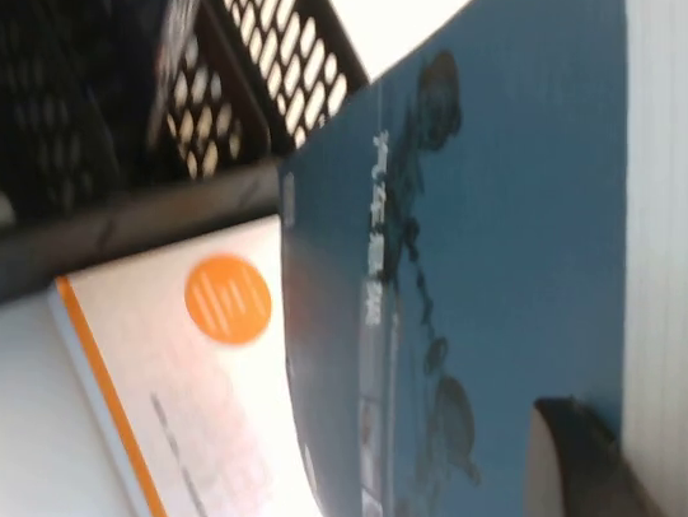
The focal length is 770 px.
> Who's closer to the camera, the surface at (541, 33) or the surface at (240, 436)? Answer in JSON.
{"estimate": "surface at (541, 33)"}
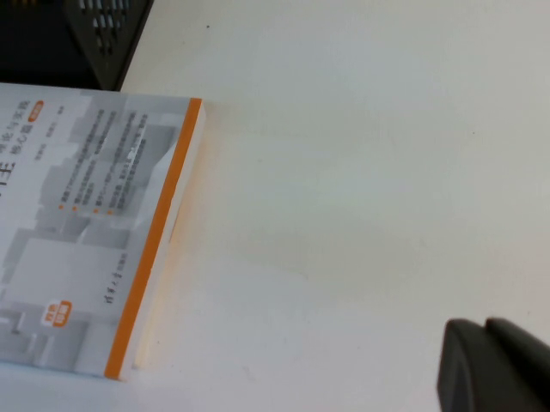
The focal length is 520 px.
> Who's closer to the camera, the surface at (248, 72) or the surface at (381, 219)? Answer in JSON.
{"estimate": "surface at (381, 219)"}
